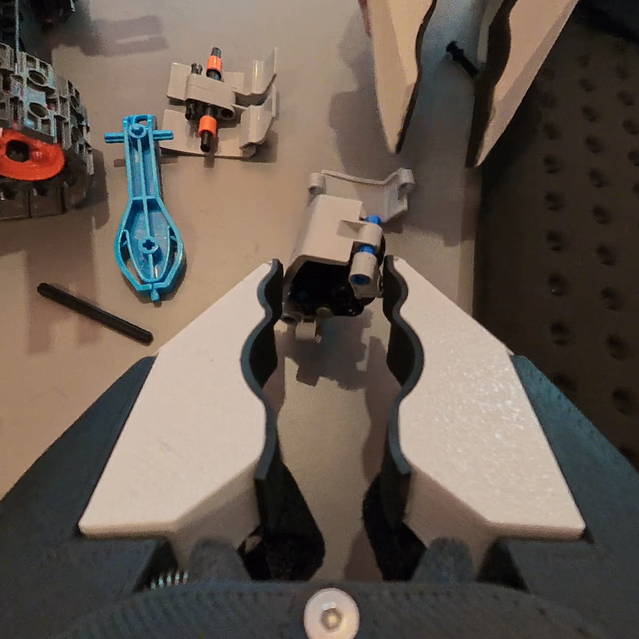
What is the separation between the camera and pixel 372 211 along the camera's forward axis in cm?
20.7

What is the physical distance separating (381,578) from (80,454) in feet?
0.385

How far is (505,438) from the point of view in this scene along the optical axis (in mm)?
74

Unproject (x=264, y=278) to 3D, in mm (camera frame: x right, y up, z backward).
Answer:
(-14, 11, -120)

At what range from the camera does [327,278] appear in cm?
14.2

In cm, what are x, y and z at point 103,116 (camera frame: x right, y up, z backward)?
(-10.1, 9.6, -21.3)

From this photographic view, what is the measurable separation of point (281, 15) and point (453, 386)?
0.260m

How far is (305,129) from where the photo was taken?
0.225 metres

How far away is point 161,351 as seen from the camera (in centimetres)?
9.6

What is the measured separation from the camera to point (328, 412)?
171 mm

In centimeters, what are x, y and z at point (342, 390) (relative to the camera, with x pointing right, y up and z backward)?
(1.0, -2.8, -17.5)

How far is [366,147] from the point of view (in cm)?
22.5

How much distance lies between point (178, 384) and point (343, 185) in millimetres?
152

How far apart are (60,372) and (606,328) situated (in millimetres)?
210

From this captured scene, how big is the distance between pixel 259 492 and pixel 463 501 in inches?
1.23

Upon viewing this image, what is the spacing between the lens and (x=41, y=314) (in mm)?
174

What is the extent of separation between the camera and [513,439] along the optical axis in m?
0.074

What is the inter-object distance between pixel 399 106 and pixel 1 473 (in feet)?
0.610
